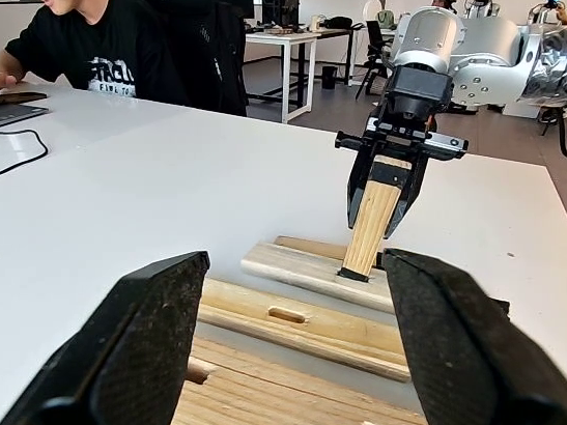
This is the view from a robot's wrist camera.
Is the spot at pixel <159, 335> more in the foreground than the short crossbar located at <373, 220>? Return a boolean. true
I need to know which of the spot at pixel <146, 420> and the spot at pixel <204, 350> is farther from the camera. the spot at pixel <204, 350>
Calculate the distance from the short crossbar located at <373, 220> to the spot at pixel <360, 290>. 0.062 meters
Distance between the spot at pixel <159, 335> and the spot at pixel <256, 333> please 0.183 meters
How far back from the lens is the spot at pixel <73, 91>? 0.900 meters
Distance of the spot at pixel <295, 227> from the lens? 0.367 meters
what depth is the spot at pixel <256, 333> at 0.237 meters
